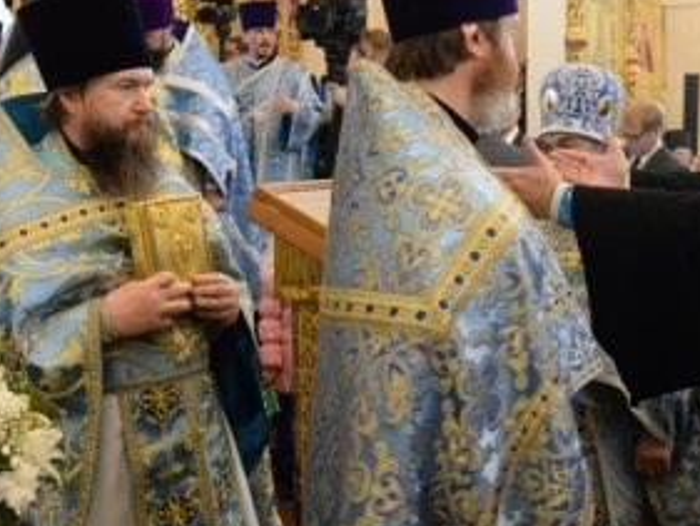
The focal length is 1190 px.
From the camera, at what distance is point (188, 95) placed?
5097 mm

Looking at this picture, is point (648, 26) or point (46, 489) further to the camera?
point (648, 26)

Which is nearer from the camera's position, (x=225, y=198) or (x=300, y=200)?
(x=300, y=200)

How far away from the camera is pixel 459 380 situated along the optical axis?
177 cm

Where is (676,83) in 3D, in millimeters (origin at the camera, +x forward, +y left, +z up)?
(14839, -4130, 2269)

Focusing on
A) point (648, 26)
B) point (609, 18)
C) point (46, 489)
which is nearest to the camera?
point (46, 489)

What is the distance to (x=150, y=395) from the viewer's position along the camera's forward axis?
2.51 m

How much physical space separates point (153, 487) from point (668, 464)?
113cm

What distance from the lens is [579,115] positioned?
310 centimetres

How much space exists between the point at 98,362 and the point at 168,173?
0.51 metres

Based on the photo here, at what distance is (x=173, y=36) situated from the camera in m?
5.37

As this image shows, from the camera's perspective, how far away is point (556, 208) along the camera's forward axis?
2285 mm

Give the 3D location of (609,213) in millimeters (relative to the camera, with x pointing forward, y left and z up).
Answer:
(2253, -495, 95)

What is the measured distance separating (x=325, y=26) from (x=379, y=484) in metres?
4.10

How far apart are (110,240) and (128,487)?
52 cm

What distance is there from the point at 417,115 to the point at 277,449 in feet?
12.6

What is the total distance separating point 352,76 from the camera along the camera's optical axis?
1986 millimetres

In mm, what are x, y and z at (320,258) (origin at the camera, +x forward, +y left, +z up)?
(2633, 65, 11)

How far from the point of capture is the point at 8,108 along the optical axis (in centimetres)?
266

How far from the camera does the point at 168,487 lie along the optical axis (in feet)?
8.23

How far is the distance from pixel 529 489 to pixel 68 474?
1.04 m

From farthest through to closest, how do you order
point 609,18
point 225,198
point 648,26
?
1. point 648,26
2. point 609,18
3. point 225,198

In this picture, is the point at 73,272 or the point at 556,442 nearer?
the point at 556,442
